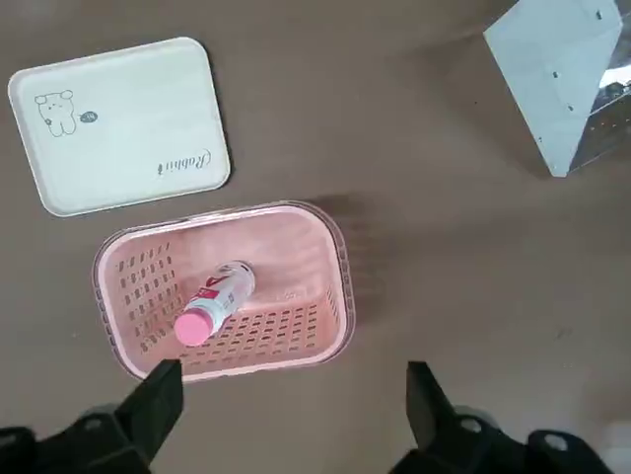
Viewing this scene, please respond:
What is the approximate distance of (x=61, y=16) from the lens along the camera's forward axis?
0.56 metres

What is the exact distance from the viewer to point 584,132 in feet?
1.53

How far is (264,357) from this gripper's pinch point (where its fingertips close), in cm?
34.1

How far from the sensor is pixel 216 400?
2.166ft

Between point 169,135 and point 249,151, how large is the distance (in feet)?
0.41

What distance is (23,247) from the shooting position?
621 millimetres

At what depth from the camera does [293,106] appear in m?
0.57

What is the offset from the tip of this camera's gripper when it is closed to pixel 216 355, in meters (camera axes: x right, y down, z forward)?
(-0.127, 0.100, 0.355)

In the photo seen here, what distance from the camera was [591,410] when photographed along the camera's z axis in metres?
0.64

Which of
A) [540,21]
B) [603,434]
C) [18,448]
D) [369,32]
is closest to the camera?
[18,448]

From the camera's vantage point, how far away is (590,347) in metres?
0.62

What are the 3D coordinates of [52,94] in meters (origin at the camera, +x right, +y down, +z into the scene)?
(-0.401, -0.224, 0.574)

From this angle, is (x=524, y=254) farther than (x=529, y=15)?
Yes

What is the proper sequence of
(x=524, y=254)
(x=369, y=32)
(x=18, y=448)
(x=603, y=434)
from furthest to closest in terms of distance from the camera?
(x=603, y=434)
(x=524, y=254)
(x=369, y=32)
(x=18, y=448)

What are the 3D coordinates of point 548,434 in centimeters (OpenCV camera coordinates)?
(5.7, 4.7, 9.3)

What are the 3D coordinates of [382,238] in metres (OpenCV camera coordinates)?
(0.102, -0.006, 0.601)

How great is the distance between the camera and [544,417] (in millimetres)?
648

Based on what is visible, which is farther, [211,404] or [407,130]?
[211,404]

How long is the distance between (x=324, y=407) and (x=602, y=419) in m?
0.47

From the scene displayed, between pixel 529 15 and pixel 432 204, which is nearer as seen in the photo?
pixel 529 15

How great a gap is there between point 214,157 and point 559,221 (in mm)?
541

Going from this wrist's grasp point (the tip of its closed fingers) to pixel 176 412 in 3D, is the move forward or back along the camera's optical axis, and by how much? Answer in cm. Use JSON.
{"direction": "back", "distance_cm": 1.9}

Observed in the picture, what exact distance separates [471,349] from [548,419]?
19.0 centimetres

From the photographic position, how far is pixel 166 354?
514mm

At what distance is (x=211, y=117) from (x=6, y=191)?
355 millimetres

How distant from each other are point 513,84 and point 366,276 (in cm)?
35.2

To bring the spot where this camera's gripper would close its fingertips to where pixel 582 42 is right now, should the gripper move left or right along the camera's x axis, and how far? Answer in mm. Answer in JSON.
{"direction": "right", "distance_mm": 279}
